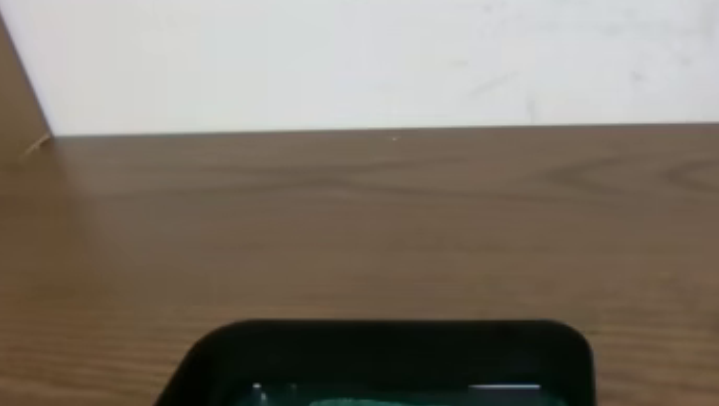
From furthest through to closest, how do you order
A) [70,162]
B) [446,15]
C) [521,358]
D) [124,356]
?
[70,162], [446,15], [124,356], [521,358]

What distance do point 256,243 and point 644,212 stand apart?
0.27 meters

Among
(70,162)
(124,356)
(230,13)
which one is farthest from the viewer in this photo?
(70,162)

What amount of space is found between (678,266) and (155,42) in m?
0.50

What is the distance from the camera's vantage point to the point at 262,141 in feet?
2.18

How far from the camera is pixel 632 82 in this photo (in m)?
0.55

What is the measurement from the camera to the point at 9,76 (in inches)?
27.97

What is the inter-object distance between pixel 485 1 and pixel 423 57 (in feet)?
0.24

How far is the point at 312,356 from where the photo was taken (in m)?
0.34

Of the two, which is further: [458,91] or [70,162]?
[70,162]

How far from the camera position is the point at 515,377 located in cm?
31.8

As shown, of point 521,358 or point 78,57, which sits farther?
point 78,57

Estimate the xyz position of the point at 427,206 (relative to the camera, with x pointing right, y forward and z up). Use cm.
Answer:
(5.2, 50.6, -0.3)

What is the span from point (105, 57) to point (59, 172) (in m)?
0.12

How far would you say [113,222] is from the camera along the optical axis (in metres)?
0.56

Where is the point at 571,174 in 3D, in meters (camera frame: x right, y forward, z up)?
(0.165, 0.512, 0.022)

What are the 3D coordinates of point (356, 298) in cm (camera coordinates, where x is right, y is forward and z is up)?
(-0.1, 42.0, -5.9)

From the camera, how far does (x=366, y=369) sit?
33.6 centimetres

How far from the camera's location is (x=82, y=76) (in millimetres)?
706

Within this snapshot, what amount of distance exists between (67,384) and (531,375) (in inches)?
10.05

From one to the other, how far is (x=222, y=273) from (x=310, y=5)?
257 millimetres

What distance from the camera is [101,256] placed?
1.705ft

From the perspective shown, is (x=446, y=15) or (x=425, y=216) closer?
(x=425, y=216)
